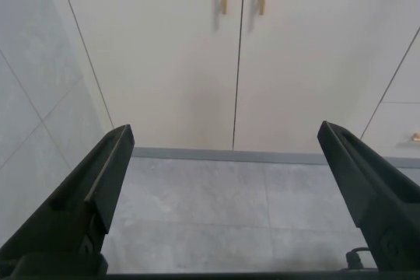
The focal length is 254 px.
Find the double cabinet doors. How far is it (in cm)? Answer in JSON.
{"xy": [232, 70], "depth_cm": 67.0}
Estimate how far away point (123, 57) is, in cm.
66.0
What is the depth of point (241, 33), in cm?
60.0
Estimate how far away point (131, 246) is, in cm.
73.2
